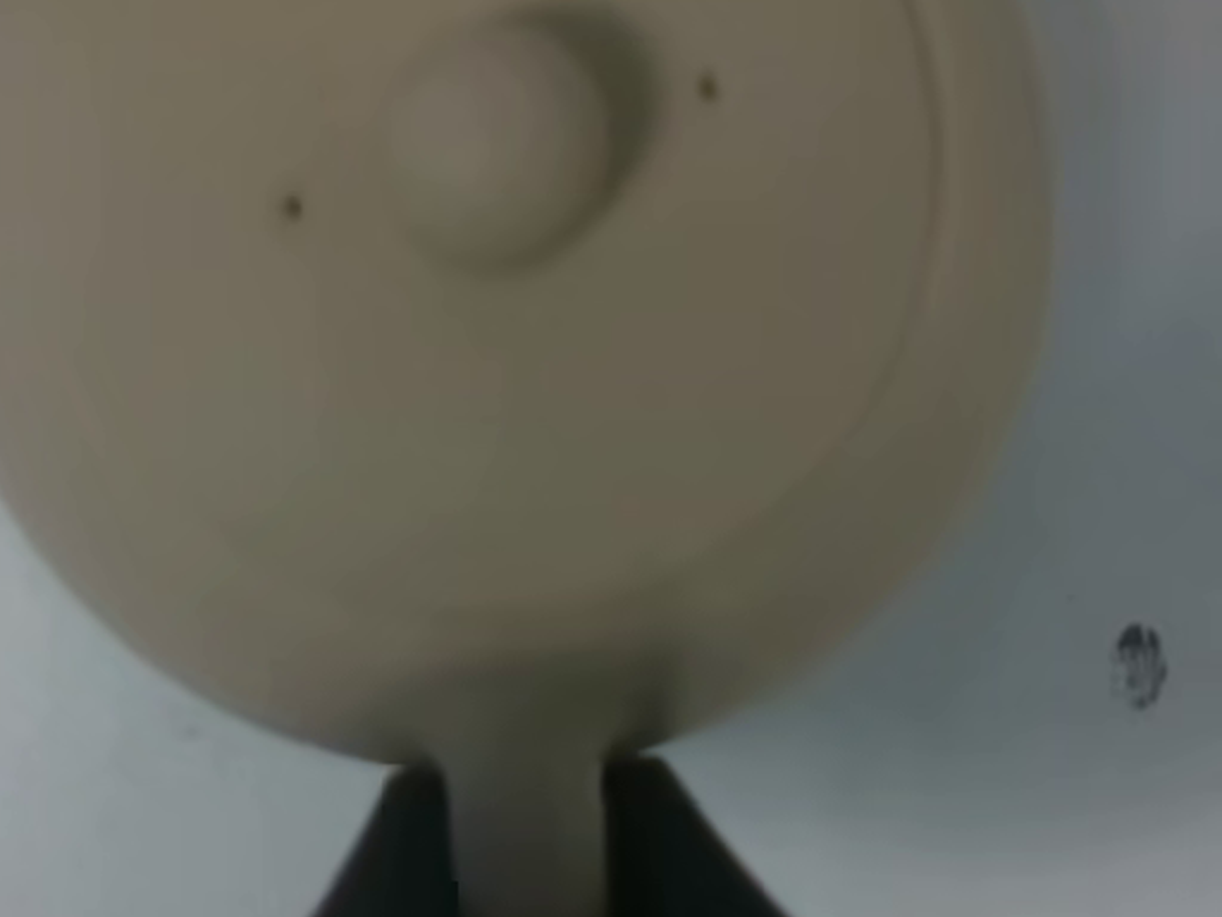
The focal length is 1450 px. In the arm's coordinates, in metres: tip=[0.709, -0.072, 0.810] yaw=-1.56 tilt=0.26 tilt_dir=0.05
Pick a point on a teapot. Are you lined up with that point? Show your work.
Teapot: pixel (483, 318)
Spot straight below the gripper: (476, 674)
Error right in the picture ≈ 0.000 m
Error up in the picture ≈ 0.040 m
Picture right, in the arm's axes = (cos(yaw), sin(yaw)) = (cos(-1.56), sin(-1.56)) = (0.011, -1.000)
Picture up, in the arm's axes = (-sin(yaw), cos(yaw)) = (1.000, 0.011)
Move = error right × picture right + error up × picture up = 0.000 × (0.011, -1.000) + 0.040 × (1.000, 0.011) = (0.040, 0.000) m
New position = tip + move = (0.709, -0.072) + (0.040, 0.000) = (0.749, -0.072) m
Length of the move = √(0.040² + 0.000²) = 0.040 m
Lined up (within 0.02 m)? 0.040 ≥ 0.02, so no
